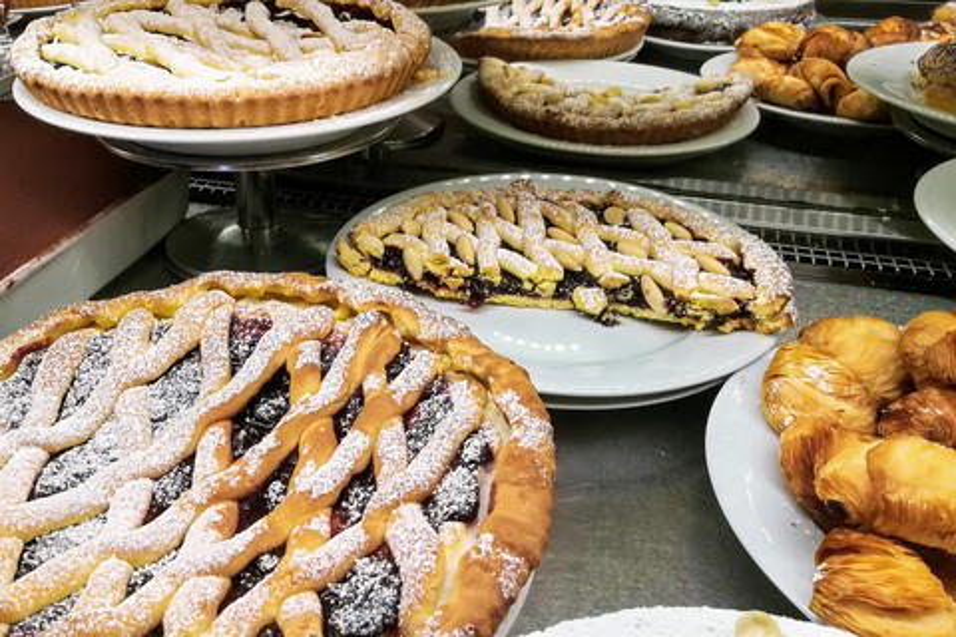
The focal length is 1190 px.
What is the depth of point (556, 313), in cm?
72.9
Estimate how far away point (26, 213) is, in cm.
70.8
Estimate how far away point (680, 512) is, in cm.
62.8
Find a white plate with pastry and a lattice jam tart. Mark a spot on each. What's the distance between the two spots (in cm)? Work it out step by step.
White plate with pastry: pixel (580, 337), depth ≈ 70.7 cm
Lattice jam tart: pixel (576, 255), depth ≈ 73.6 cm
Offset across the image ≈ 5.0 cm
Depth offset = 73.6 − 70.7 = 2.9 cm
Total distance = √(offset across the image² + depth offset²) = √(5.0² + 2.9²) = 5.8 cm
